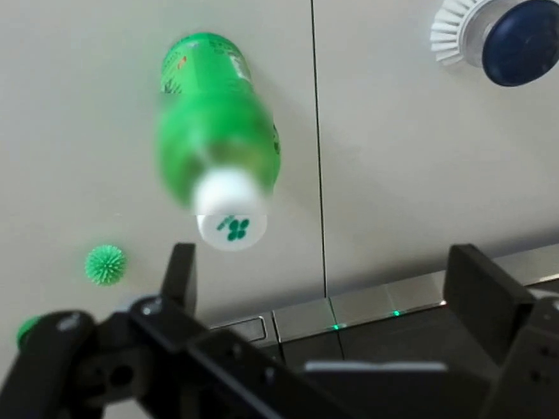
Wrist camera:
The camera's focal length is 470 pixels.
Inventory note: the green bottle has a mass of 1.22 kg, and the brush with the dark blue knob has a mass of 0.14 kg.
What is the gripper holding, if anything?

nothing

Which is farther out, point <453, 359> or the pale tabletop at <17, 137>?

point <453, 359>

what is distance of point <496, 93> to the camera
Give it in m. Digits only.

0.427

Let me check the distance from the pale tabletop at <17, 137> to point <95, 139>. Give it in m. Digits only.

0.062

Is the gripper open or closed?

open

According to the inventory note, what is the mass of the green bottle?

The green bottle has a mass of 1.22 kg.

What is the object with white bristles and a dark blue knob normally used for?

scrubbing or cleaning

